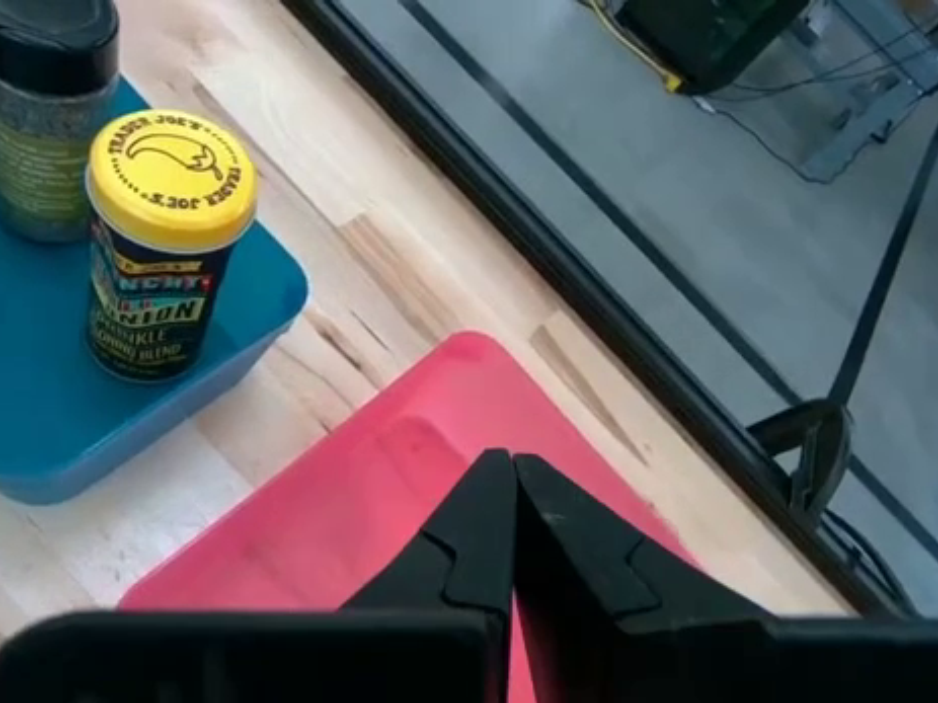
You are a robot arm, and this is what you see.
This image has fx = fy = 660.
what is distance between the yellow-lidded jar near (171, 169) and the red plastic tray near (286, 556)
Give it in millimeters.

Roughly 159 mm

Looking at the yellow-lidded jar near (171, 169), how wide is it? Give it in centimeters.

Roughly 4.5 cm

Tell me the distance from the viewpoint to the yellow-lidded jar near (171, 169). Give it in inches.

Roughly 7.8 in

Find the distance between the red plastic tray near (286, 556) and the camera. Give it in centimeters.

Roughly 27.5 cm

